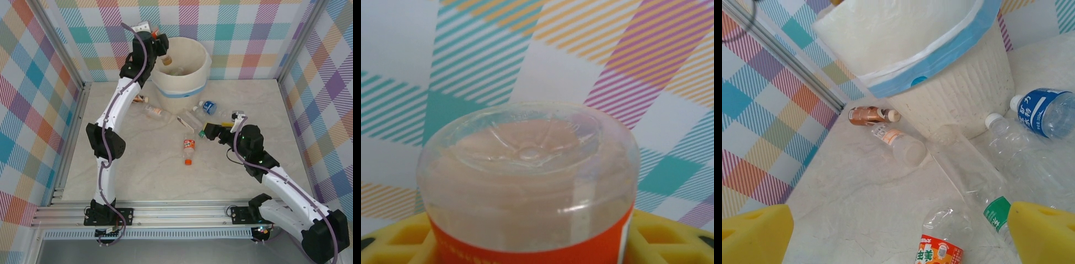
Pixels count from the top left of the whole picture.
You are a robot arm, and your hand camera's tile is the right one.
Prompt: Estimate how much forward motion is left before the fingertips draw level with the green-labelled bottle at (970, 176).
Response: 21.8 centimeters

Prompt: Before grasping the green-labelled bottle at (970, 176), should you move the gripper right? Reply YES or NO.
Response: YES

